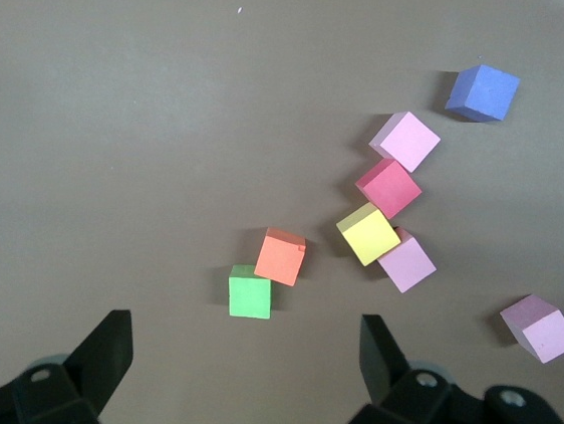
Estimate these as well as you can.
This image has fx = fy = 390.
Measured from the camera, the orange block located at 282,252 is 21.7 inches away.
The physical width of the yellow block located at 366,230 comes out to 2.4 inches.
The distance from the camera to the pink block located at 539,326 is 22.0 inches.
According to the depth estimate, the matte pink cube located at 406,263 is 21.6 inches from the camera.
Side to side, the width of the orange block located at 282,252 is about 2.3 inches.
